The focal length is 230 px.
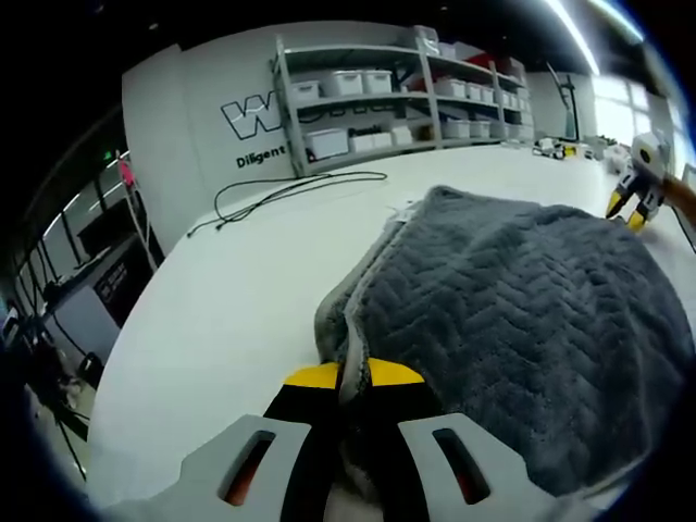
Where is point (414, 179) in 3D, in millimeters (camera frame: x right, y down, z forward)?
(145, -187, 497)

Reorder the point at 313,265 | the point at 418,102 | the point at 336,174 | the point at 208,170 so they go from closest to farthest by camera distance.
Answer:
the point at 313,265 < the point at 336,174 < the point at 208,170 < the point at 418,102

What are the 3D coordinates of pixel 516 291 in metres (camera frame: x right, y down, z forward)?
(0.104, 0.020, 0.119)

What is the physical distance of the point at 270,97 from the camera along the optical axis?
189.8cm

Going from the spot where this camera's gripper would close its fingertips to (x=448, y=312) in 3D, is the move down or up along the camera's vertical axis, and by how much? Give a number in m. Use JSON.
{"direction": "up", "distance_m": 0.020}

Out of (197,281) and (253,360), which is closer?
(253,360)

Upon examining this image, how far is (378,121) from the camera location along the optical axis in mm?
2473

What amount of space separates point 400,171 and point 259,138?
2.102m

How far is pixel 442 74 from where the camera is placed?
7.684ft

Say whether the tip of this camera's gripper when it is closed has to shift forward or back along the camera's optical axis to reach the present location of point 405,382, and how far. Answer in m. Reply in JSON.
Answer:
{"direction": "back", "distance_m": 0.041}

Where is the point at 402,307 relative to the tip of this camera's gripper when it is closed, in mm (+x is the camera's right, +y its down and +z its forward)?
(33, -22, 12)

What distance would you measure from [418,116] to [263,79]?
203.5 cm

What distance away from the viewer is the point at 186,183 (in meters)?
1.813

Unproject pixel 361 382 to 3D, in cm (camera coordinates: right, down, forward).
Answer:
(0.4, 5.0, 8.6)

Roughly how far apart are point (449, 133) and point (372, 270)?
3.240 meters

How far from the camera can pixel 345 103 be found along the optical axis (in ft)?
7.322

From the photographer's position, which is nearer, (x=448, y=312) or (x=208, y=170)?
(x=448, y=312)

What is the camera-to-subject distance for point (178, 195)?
1.803 meters

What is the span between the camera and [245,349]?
153 mm

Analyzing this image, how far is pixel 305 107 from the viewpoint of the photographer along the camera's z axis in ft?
5.296

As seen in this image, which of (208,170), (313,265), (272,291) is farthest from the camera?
(208,170)

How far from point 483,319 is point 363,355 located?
0.072 metres

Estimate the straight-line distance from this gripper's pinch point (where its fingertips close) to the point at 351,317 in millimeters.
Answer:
19

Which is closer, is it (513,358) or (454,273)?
(513,358)

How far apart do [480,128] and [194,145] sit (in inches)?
142.63

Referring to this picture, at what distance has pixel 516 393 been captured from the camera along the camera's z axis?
0.074 metres

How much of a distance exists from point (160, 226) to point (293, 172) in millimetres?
1610
